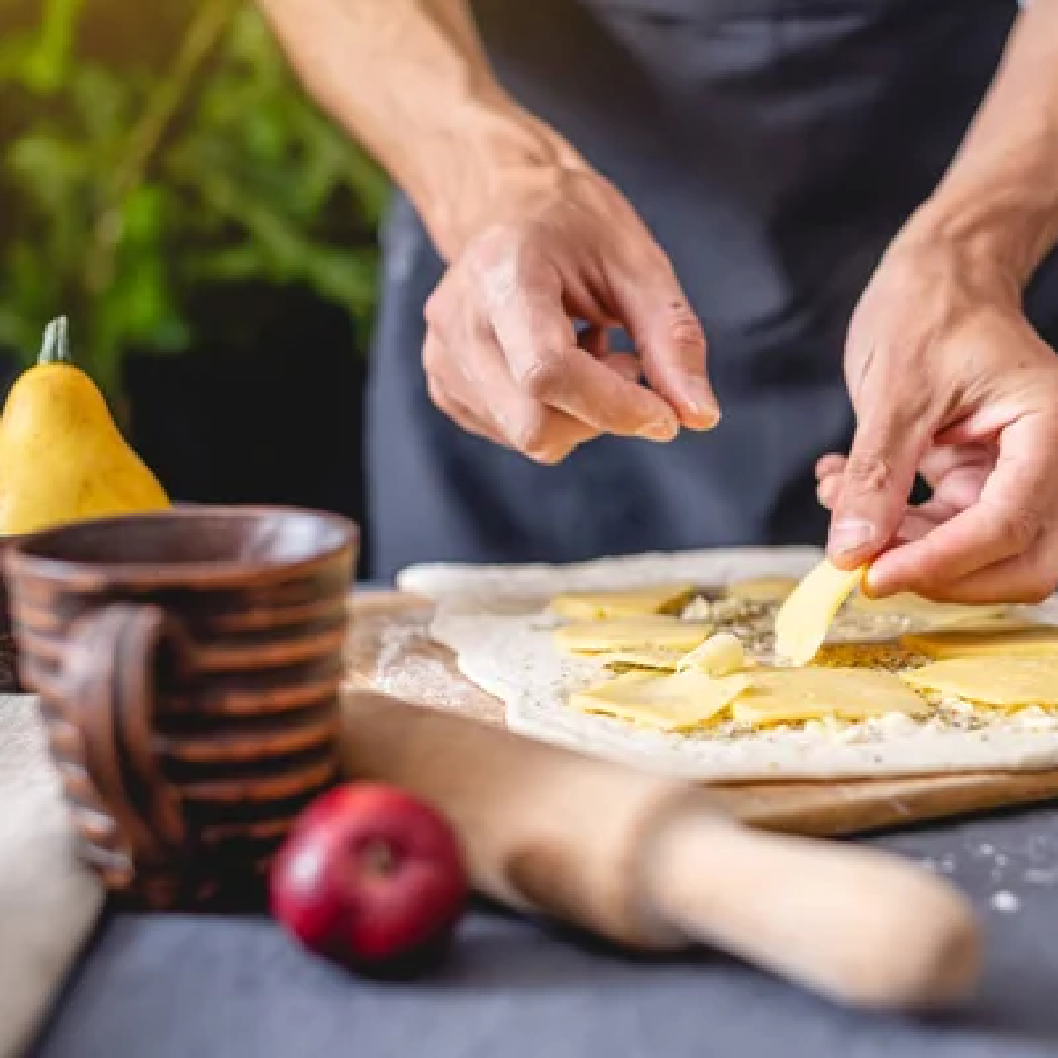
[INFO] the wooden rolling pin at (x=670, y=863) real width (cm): 5.1
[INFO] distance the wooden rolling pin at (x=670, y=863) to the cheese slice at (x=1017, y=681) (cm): 30.2
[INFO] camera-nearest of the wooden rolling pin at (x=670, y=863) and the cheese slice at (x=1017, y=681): wooden rolling pin
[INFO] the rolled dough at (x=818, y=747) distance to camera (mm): 1079
